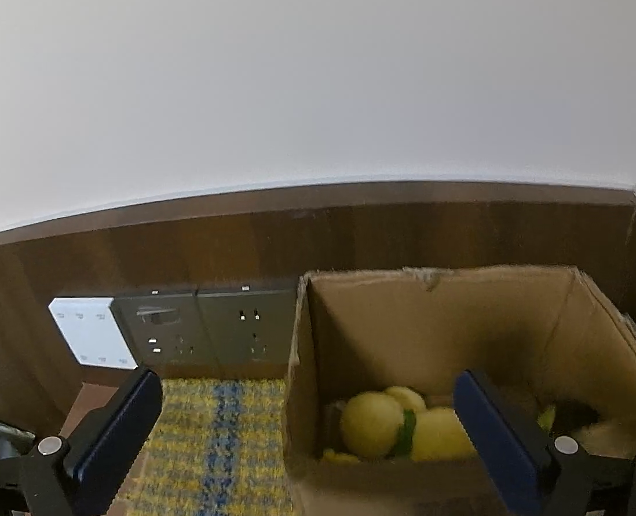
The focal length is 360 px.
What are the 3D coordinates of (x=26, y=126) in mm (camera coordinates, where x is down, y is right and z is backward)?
(-132, -281, -243)

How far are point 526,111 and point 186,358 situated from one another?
1.269ft

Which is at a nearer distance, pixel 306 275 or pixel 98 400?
pixel 306 275

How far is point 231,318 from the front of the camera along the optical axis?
0.295 m

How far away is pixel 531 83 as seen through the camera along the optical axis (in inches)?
9.26

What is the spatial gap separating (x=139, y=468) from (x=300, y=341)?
22.7 cm

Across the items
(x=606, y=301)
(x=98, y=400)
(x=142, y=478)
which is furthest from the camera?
(x=98, y=400)

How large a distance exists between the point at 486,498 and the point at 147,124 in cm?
36.1

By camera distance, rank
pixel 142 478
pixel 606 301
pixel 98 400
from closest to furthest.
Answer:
pixel 606 301, pixel 142 478, pixel 98 400

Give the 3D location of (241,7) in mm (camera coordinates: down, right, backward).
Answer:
(-186, -55, -212)

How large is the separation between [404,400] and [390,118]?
23.4 cm

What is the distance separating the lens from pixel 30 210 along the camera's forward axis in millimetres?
287

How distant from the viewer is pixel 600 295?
0.690 feet

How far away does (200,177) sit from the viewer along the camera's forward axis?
28.0 centimetres

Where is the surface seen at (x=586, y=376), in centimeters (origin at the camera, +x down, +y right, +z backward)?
(9.5, 22.3, -22.1)

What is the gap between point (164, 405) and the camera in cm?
33.5

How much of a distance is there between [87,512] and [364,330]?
0.242 m

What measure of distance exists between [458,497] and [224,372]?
9.97 inches

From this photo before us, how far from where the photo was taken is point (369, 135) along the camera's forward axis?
0.265 meters

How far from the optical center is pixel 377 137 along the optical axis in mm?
265

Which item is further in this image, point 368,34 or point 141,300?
point 141,300

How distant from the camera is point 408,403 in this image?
0.284 meters

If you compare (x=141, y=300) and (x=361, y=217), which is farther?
(x=141, y=300)
